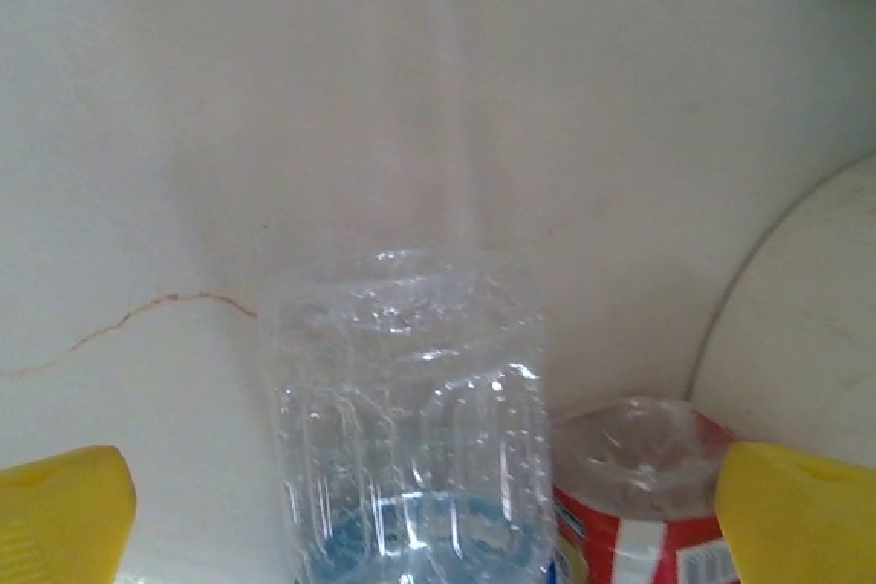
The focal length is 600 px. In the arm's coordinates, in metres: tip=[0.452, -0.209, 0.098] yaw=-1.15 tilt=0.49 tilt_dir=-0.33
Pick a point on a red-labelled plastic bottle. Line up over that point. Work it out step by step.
Red-labelled plastic bottle: at (635, 514)
Going straight down, the gripper lands at: (331, 360)
Gap right in the image ≈ 0.059 m
Gap up in the image ≈ -0.030 m
Image right, in the arm's axes = (cos(yaw), sin(yaw)) = (cos(-1.15), sin(-1.15)) = (0.408, -0.913)
Image up, in the arm's axes = (-sin(yaw), cos(yaw)) = (0.913, 0.408)
Move = gap right × image right + gap up × image up = 0.059 × (0.408, -0.913) + (-0.030) × (0.913, 0.408) = (-0.003, -0.066) m
Target = tip + move = (0.452, -0.209) + (-0.003, -0.066) = (0.449, -0.275) m
Length of the move = √((-0.003)² + (-0.066)²) = 0.066 m
Lined up to begin with (within 0.02 m)? 0.066 ≥ 0.02, so no
